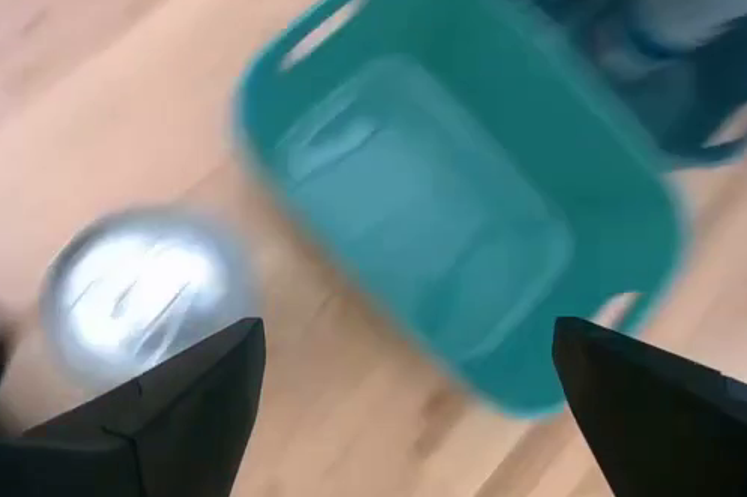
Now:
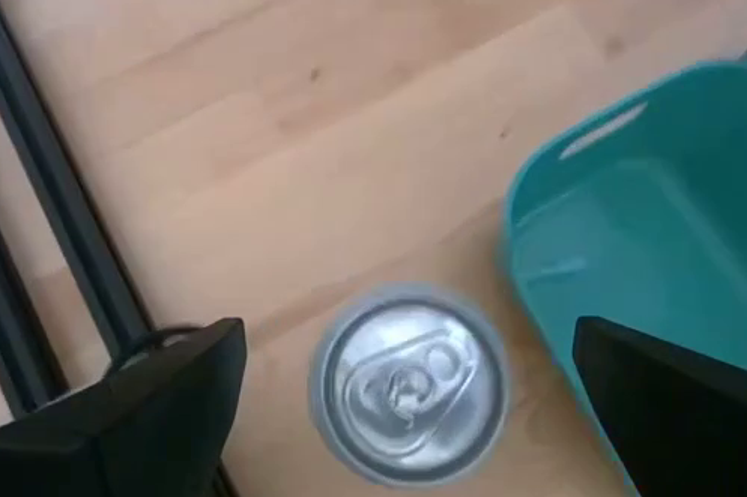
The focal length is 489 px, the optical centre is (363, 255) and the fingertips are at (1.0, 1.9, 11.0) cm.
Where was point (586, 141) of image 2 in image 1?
[313, 42]
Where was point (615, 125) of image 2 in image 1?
[339, 20]
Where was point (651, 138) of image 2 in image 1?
[385, 32]
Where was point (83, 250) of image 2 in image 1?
out of view
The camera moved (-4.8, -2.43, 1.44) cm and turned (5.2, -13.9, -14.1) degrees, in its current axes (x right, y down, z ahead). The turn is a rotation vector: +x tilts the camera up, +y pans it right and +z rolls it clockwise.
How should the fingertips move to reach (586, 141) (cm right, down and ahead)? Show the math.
Same point in image 1: (313, 42)
Lens distortion: small
Corrected for the turn = (313, 42) rotated by (-5.2, 13.9, 14.1) degrees = (478, 98)
Shift in x = 478 - 586 = -108 px
Pixels from centre = 478 - 363 = 115 px
Depth = (focal length * move right - pixels from centre * move ahead) / shift = (489 * (-4.8) - 115 * 1.44) / (-108) = (-2347.2 - 165.6) / (-108) = -2512.8 / (-108) = 23.3 cm
Right of the camera ~ 10.8 cm
Down from the camera ~ -5.5 cm
Offset = (right, down, depth) - fingertips = (10.8, -5.5, 23.3) - (1.0, 1.9, 11.0) = (9.8, -7.4, 12.3) cm
Between the fingers? no
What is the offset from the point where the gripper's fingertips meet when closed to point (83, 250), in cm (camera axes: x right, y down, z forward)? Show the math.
Same point in image 1: out of view, so can't triangulate
Estimated depth ~ 25.8 cm
Right of the camera = (x - centre x) * depth / focal length = (83 - 363) * 25.8 / 489 = -14.8 cm
Down from the camera = (y - centre y) * depth / focal length = (250 - 255) * 25.8 / 489 = -0.3 cm
Offset = (right, down, depth) - fingertips = (-14.8, -0.3, 25.8) - (1.0, 1.9, 11.0) = (-15.8, -2.2, 14.8) cm
Between the fingers? no
